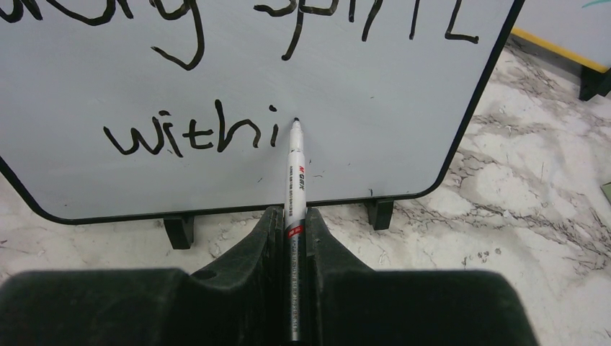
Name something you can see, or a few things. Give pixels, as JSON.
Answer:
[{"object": "white marker", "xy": [295, 166]}]

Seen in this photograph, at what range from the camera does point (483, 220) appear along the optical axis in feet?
0.950

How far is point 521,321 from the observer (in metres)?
0.034

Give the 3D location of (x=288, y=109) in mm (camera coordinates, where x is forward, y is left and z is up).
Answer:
(187, 11, 39)

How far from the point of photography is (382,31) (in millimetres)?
164

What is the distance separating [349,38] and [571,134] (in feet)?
1.002

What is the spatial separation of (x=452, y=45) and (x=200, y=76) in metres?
0.139

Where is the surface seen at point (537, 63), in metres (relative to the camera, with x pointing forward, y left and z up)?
(0.345, -0.257, 0.124)

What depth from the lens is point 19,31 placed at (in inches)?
5.60

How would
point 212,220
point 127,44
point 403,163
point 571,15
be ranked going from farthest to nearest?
point 571,15, point 212,220, point 403,163, point 127,44

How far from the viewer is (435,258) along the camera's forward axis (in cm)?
27.5

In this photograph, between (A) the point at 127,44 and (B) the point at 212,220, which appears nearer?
(A) the point at 127,44

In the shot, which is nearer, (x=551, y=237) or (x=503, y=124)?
(x=551, y=237)

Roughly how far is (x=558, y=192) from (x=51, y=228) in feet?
1.488

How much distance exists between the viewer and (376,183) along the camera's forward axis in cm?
24.2

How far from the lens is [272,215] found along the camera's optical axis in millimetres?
126

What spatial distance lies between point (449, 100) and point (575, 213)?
0.718ft

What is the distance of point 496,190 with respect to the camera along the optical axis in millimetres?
299
